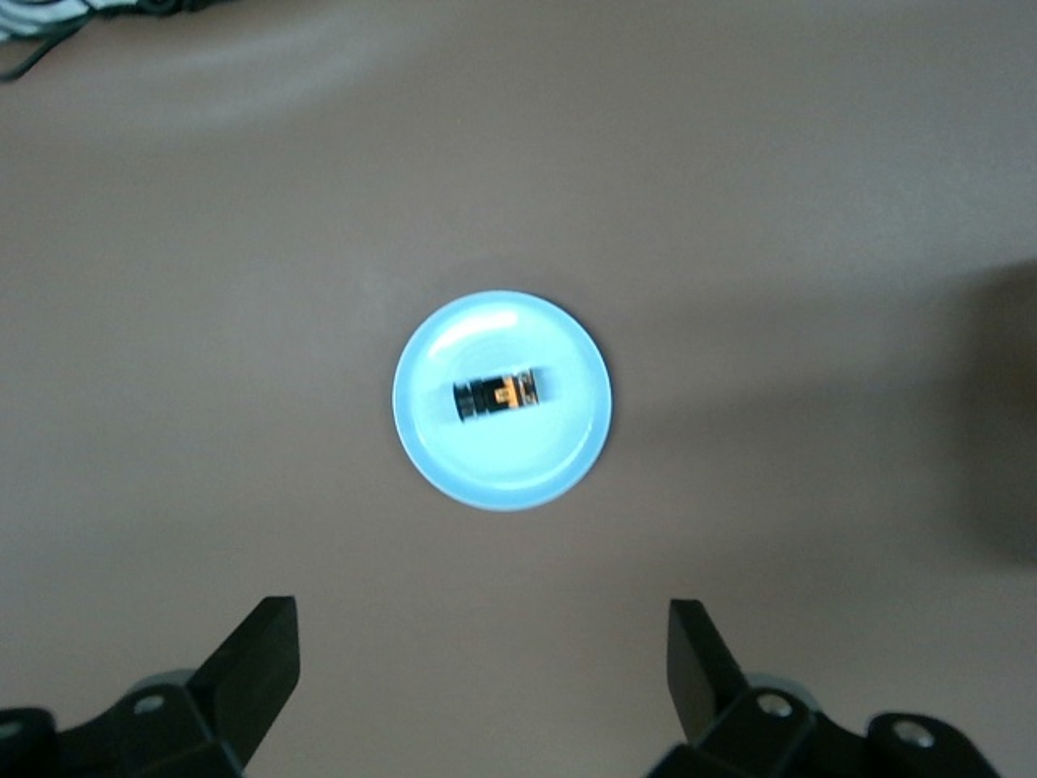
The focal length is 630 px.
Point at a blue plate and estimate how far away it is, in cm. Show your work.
Position in the image: (509, 461)
Endpoints: (501, 292), (501, 509)
Apparent span = 509 − 292 = 217 px
Physical span ≈ 18.5 cm
Distance from the camera = focal length × physical span / apparent span = 630 × 18.5 / 217 = 53.7 cm
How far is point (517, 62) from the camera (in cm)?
50.7
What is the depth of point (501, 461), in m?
0.548
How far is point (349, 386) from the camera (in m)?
0.558
